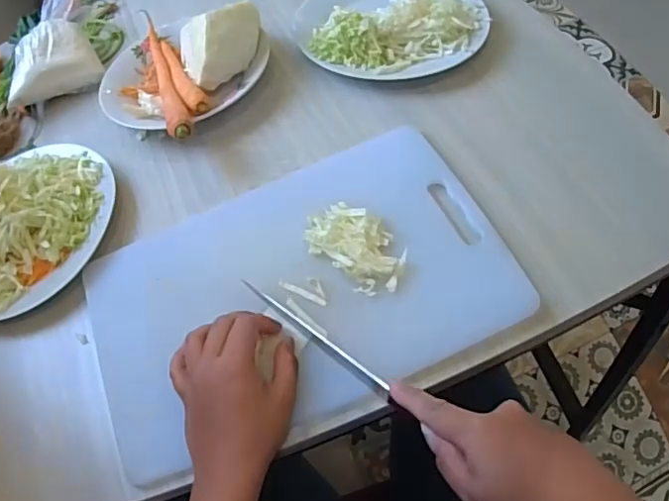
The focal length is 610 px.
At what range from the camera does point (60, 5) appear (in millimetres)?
735

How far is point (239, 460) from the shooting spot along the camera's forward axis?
39.3 centimetres

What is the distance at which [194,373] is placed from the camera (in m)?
0.430

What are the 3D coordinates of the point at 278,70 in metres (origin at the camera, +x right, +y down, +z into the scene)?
(-0.058, -0.206, 0.680)

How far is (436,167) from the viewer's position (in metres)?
0.556

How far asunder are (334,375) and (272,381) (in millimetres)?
49

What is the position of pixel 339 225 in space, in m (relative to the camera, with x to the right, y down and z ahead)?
(0.005, -0.021, 0.511)

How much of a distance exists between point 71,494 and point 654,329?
657 mm

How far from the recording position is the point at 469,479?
0.323 metres

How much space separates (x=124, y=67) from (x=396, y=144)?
348mm

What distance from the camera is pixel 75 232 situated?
1.808ft

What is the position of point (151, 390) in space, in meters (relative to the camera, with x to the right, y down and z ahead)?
(-0.146, 0.113, 0.468)

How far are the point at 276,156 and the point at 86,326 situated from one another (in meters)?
0.246

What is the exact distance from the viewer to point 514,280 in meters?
0.482

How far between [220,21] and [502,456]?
1.626 ft

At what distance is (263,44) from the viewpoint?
0.662 m

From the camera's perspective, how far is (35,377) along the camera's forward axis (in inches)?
19.33
